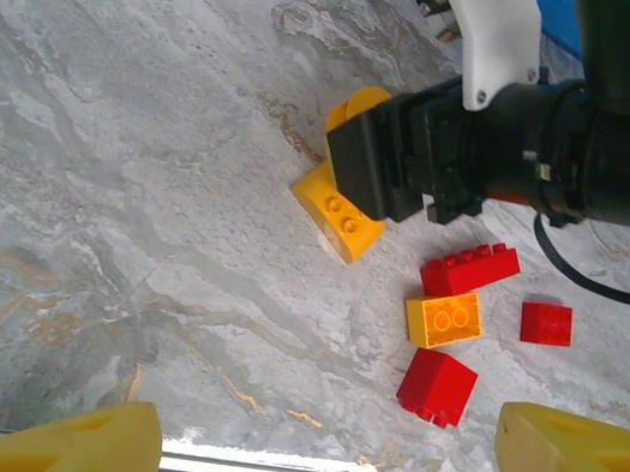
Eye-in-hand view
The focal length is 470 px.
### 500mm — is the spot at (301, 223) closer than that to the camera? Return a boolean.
true

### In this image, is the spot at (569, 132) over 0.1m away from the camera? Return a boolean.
true

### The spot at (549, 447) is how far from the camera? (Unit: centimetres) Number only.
7.0

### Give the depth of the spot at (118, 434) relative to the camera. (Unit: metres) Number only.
0.076

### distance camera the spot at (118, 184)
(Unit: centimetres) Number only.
26.1

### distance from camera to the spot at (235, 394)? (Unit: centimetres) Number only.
27.7

